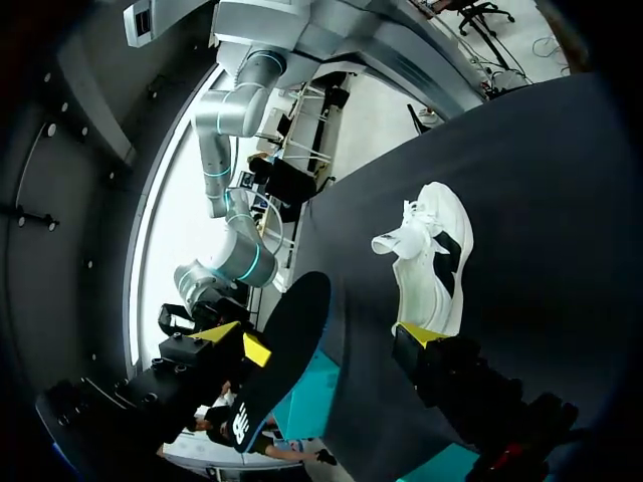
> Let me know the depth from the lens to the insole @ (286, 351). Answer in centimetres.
20 cm
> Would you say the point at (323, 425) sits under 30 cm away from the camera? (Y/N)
N
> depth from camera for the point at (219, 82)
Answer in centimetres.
289 cm
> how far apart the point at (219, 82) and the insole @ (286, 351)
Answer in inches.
185 in
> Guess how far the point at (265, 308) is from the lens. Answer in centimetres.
327 cm
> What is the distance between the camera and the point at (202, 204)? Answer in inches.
114 in
